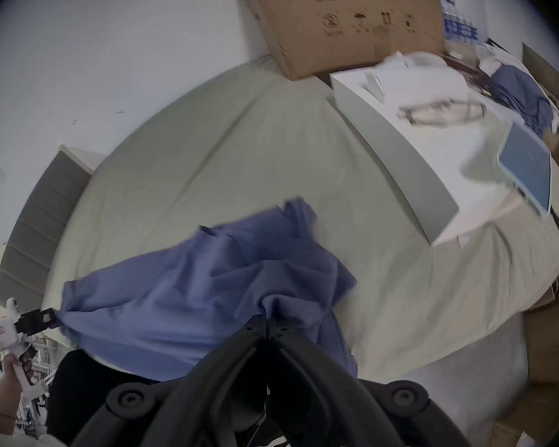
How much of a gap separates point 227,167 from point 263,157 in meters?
0.061

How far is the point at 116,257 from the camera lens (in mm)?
292

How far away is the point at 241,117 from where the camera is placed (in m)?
0.384

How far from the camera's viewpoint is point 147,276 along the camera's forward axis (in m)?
0.234

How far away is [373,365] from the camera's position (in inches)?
4.65

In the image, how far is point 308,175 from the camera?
23.8cm

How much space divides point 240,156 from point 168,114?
0.704 m

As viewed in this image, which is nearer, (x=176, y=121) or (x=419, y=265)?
(x=419, y=265)

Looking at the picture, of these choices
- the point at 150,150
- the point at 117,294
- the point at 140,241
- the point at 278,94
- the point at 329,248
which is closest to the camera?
the point at 329,248

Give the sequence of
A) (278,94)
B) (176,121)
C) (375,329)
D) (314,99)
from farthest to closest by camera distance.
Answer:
(176,121), (278,94), (314,99), (375,329)

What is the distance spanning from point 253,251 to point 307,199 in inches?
3.28

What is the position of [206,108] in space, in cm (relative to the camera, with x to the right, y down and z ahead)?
(-21.5, -35.7, 51.4)

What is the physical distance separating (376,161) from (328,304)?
17.8cm

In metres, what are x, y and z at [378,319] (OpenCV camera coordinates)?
(0.082, 0.077, 0.136)

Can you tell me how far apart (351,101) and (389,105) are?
0.221ft

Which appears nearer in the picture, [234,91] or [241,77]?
[234,91]

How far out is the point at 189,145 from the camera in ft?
1.311

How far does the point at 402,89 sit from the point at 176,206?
0.363 metres

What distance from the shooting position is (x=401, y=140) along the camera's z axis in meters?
0.153

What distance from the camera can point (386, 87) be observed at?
179 millimetres

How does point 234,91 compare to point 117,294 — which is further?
point 234,91

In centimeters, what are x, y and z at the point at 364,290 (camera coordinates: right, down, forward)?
(7.3, 5.6, 15.3)

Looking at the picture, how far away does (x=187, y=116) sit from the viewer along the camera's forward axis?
0.549 m
